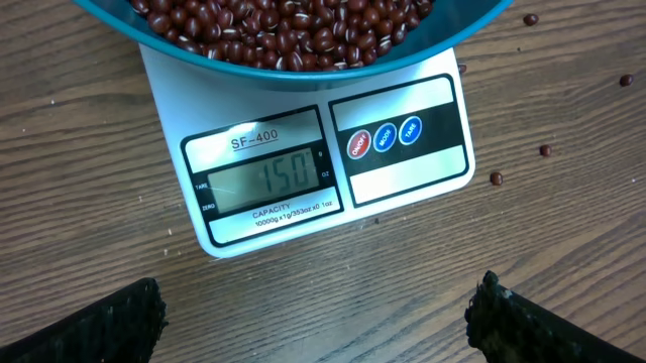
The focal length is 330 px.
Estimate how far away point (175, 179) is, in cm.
17.3
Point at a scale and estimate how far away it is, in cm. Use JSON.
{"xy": [297, 161], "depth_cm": 16.4}
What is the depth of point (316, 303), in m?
0.182
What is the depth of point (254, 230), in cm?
16.4
